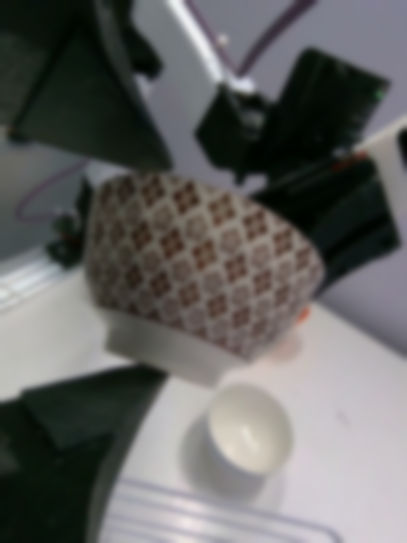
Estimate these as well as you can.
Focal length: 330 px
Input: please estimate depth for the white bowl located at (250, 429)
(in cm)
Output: 45.8 centimetres
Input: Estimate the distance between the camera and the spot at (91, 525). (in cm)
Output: 6.2 centimetres
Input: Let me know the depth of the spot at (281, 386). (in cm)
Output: 56.2 centimetres
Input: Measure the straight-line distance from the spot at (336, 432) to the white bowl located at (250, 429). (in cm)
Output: 16.6 centimetres
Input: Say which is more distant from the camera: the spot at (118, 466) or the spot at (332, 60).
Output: the spot at (332, 60)
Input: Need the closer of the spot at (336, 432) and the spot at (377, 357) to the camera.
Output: the spot at (336, 432)
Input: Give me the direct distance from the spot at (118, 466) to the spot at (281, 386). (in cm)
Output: 51.6 centimetres
